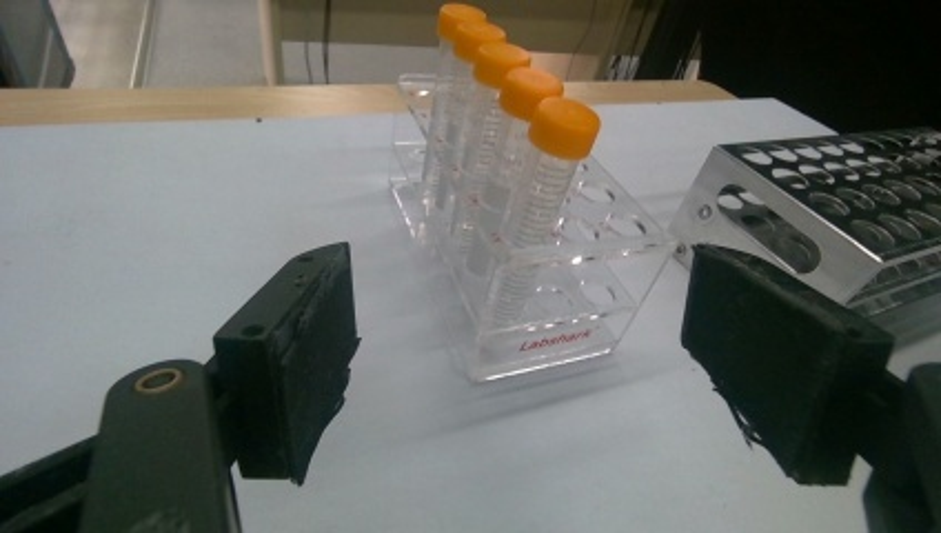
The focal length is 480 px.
[request] Judging by the image, how wide do you think the orange cap at (567, 123) is? No need to be exact.
[reply] I'd put it at 19 mm.
[request] what is distance of the orange cap at (567, 123) to the camera
No need to be exact.
[reply] Depth: 144 mm.
